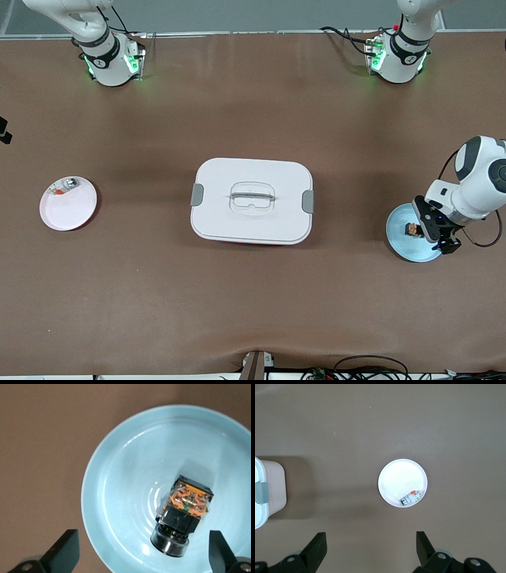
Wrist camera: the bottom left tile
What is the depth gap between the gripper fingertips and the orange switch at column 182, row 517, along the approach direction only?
28mm.
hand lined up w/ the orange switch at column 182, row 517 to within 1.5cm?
No.
